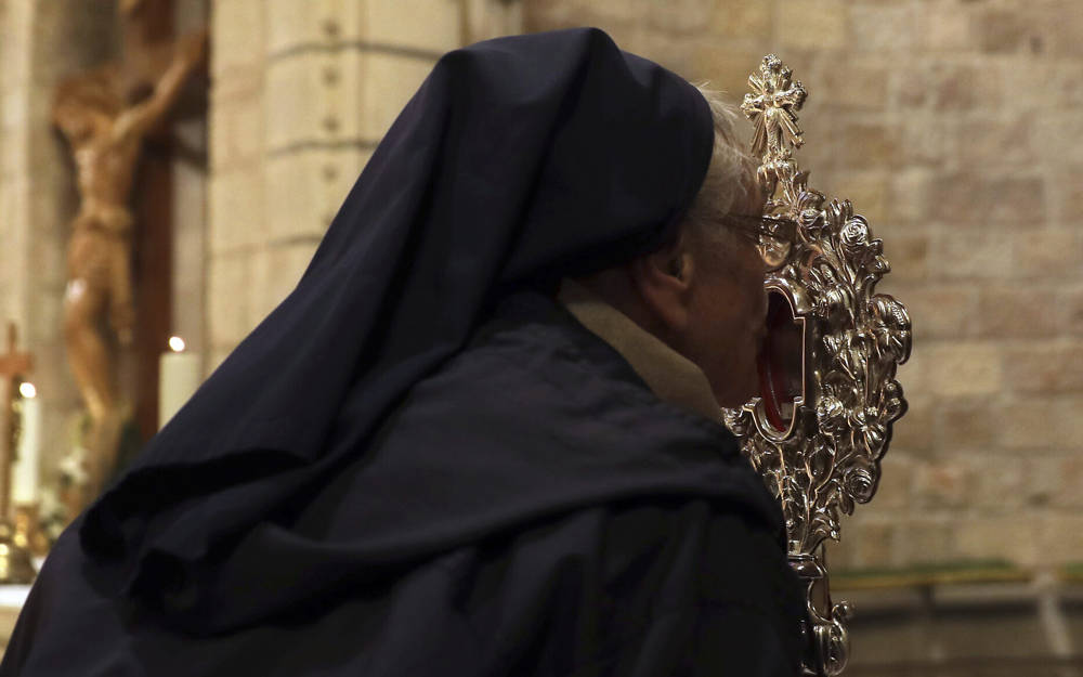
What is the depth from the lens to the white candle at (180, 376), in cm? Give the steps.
Edge pixels: (171, 336), (169, 421)
Actual size parallel to the image plane ~ 15.3 cm
Size in the image = sqrt((171 - 169)**2 + (421 - 336)**2) = 85 px
Focal length ~ 2880 px
Depth = focal length * actual size / size in the image = 2880 * 15.3 / 85 = 518.4 cm
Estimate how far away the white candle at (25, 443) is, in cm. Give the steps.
Edge pixels: (31, 383), (24, 505)
Actual size parallel to the image plane ~ 27.5 cm
Size in the image = sqrt((31 - 24)**2 + (505 - 383)**2) = 122 px
Depth = focal length * actual size / size in the image = 2880 * 27.5 / 122 = 649.2 cm
